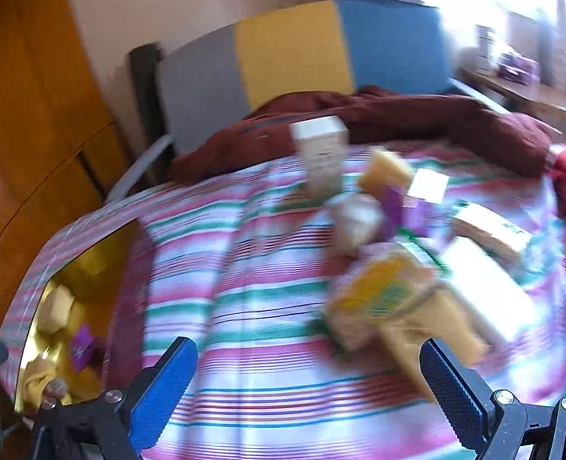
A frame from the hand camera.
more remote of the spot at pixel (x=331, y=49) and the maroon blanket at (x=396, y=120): The spot at pixel (x=331, y=49)
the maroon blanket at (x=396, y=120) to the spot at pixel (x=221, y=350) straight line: 42.6 centimetres
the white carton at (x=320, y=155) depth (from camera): 30.5 centimetres
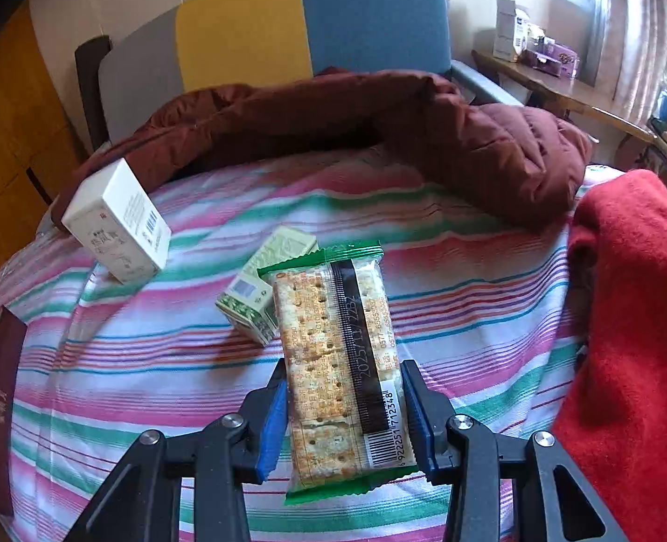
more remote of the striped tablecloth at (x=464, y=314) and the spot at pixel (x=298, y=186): The spot at pixel (x=298, y=186)
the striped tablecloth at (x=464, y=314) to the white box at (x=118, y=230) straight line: 28.0 centimetres
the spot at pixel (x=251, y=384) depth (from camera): 16.4 centimetres
